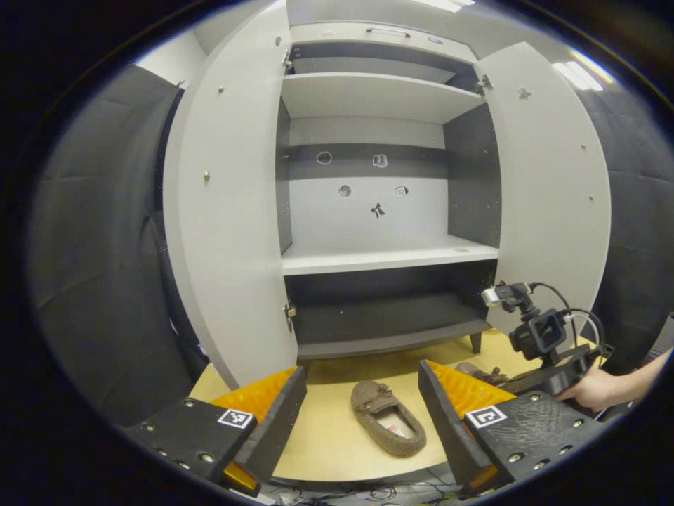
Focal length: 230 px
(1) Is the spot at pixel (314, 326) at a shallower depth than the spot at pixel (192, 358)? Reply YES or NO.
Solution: YES
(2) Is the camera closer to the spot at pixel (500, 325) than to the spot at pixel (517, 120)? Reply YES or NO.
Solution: NO
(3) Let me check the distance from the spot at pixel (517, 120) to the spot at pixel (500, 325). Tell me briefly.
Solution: Around 455 mm.
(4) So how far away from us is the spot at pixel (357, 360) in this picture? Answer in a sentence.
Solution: I'd estimate 492 mm.
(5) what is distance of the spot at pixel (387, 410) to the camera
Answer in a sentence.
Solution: It's roughly 300 mm from the lens.
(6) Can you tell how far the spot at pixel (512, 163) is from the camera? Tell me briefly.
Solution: 273 mm.
